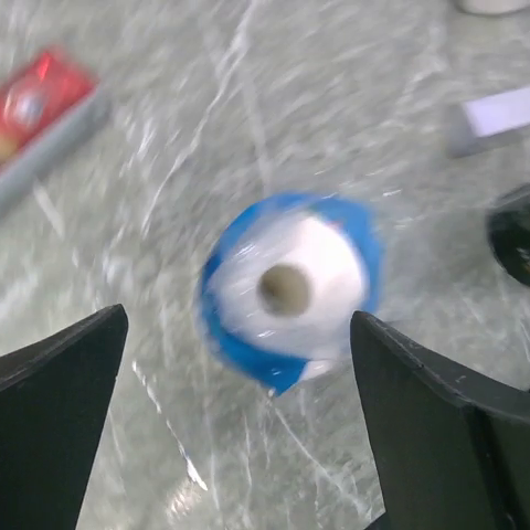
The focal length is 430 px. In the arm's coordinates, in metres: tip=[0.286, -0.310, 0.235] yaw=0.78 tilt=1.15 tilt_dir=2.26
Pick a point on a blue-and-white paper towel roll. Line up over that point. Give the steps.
Blue-and-white paper towel roll: pixel (288, 275)
Where the gripper would land: (198, 356)
Gap right in the picture ~ 0.048 m
Gap up in the picture ~ 0.046 m
Picture right, in the arm's axes = (cos(yaw), sin(yaw)) = (cos(0.78), sin(0.78)) = (0.711, 0.703)
Picture up, in the arm's axes = (-sin(yaw), cos(yaw)) = (-0.703, 0.711)
Move = gap right * picture right + gap up * picture up = 0.048 * (0.711, 0.703) + 0.046 * (-0.703, 0.711) = (0.002, 0.066) m
Target = tip + move = (0.286, -0.310) + (0.002, 0.066) = (0.288, -0.244) m
Distance to move = sqrt(0.002**2 + 0.066**2) = 0.066 m
Lined up before moving (within 0.02 m)? 0.066 >= 0.02, so no
